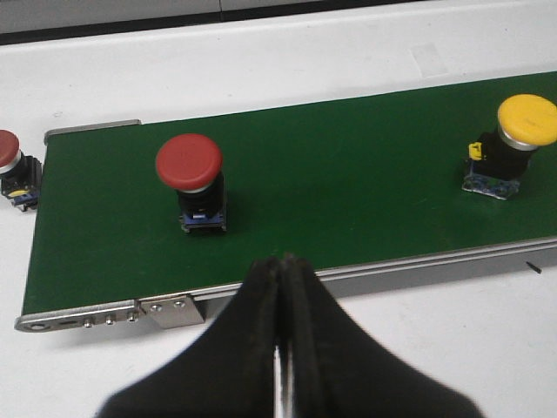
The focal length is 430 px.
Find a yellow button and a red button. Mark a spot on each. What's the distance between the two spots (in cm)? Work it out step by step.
Yellow button: pixel (526, 115), depth ≈ 26.2 cm
Red button: pixel (190, 158), depth ≈ 25.1 cm
Gap in the image plane ≈ 20.5 cm
Depth gap = 26.2 − 25.1 = 1.1 cm
Straight-line distance = √(gap in the image plane² + depth gap²) = √(20.5² + 1.1²) = 20.5 cm
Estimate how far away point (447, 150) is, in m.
0.335
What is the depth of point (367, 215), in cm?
30.9
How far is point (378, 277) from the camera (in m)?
0.358
